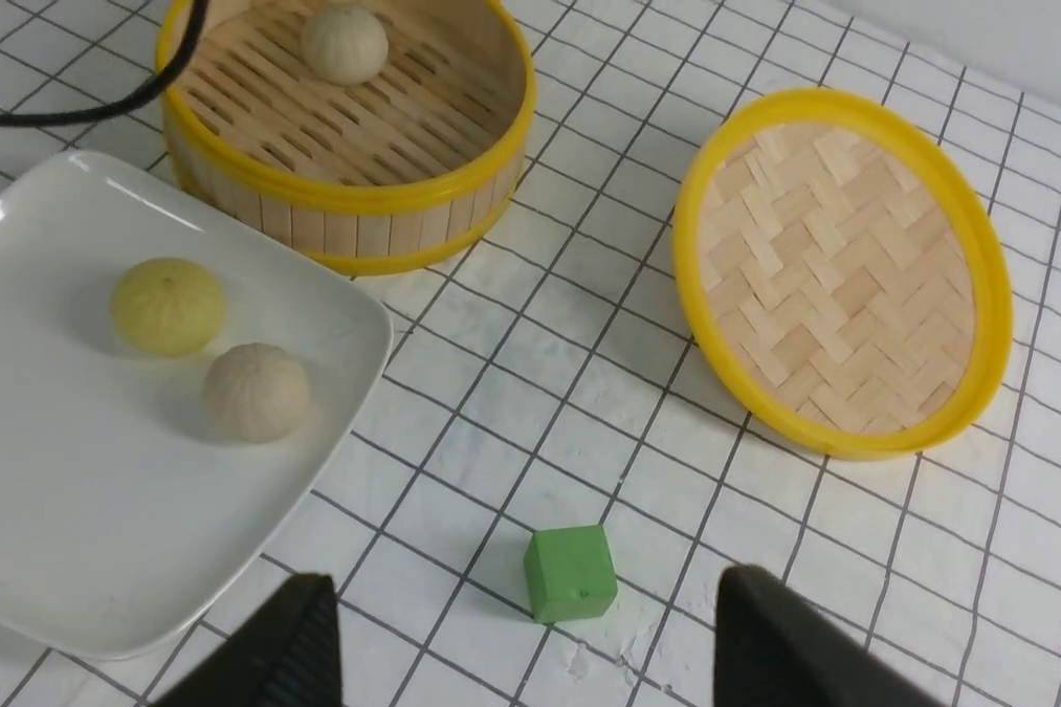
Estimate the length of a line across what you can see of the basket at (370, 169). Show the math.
Real span ≈ 20.5 cm
Edge pixels: (166, 137), (525, 137)
Span in pixels = 525 - 166 = 359 px
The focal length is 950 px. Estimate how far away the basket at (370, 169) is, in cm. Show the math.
Depth = focal length · real span / span in pixels = 950 · 20.5 / 359 = 54.2 cm
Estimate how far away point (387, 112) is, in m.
0.605
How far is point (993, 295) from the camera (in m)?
0.588
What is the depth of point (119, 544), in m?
0.452
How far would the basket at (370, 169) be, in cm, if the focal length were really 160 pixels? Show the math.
Depth = focal length · real span / span in pixels = 160 · 20.5 / 359 = 9.1 cm
